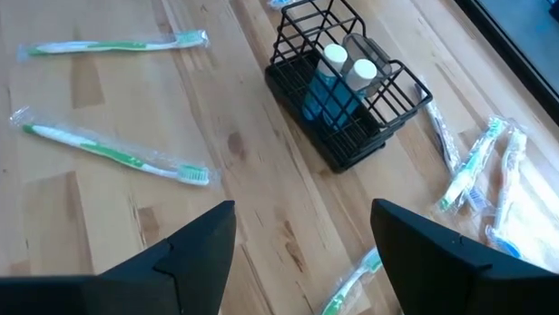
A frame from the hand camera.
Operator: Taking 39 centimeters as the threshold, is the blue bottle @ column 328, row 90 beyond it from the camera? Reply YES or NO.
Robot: NO.
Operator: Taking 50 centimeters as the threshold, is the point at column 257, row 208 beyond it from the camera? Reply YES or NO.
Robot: NO.
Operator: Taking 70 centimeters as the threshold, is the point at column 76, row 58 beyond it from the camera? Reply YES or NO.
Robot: NO.
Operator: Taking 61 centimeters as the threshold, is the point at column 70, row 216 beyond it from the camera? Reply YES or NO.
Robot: NO.
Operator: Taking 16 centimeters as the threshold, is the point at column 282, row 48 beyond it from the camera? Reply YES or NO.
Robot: YES.
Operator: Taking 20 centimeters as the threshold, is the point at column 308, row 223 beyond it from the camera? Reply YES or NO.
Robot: YES.
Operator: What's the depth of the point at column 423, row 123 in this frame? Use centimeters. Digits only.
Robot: 38.8
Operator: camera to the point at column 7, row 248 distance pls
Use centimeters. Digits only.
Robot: 24.2
